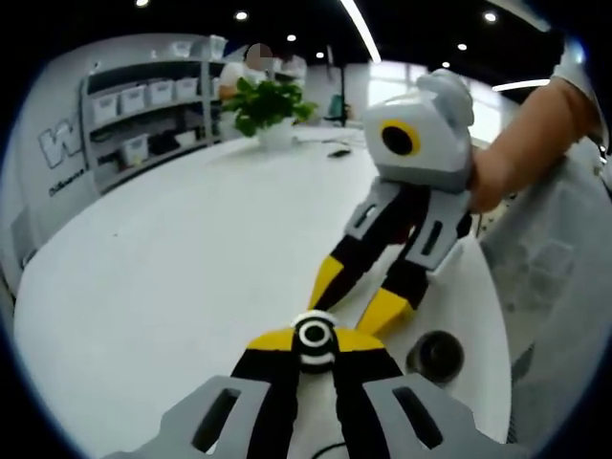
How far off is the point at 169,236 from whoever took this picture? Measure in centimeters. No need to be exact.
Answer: 25
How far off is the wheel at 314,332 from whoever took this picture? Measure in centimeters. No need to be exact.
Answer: 12
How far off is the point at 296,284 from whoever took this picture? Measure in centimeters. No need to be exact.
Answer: 18
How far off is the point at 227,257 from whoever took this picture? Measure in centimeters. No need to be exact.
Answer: 21
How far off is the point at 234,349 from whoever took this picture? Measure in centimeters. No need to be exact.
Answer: 12
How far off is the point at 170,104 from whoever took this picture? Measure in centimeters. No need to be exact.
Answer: 136
